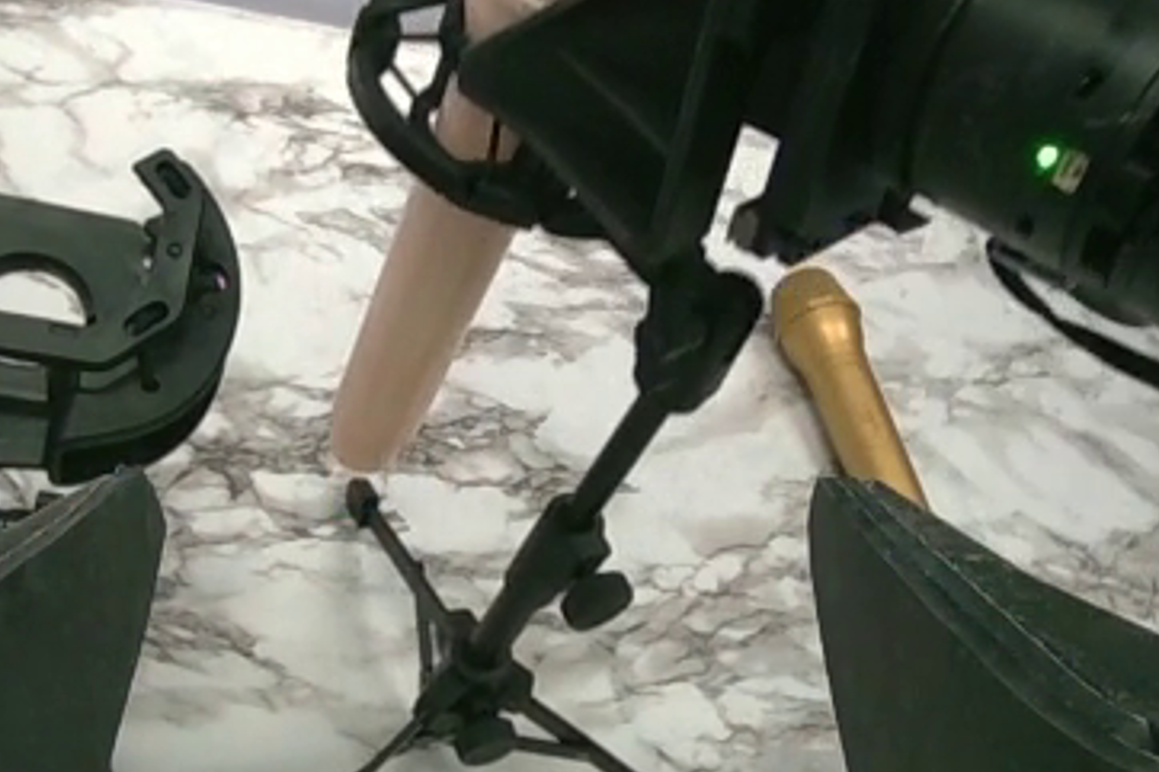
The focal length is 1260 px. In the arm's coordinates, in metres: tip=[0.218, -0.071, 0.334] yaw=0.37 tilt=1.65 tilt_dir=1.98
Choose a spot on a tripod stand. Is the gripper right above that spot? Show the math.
Tripod stand: pixel (478, 690)
Where the gripper would land: below the picture
Gap right in the picture ≈ 0.079 m
Gap up in the picture ≈ 0.129 m
Picture right, in the arm's axes = (cos(yaw), sin(yaw)) = (cos(0.37), sin(0.37)) = (0.932, 0.362)
Picture up, in the arm's axes = (-sin(yaw), cos(yaw)) = (-0.362, 0.932)
Move = gap right × picture right + gap up × picture up = 0.079 × (0.932, 0.362) + 0.129 × (-0.362, 0.932) = (0.027, 0.149) m
Goal = tip + move = (0.218, -0.071) + (0.027, 0.149) = (0.245, 0.078) m
Distance to move = √(0.027² + 0.149²) = 0.151 m
Lined up (within 0.02 m)? 0.151 ≥ 0.02, so no
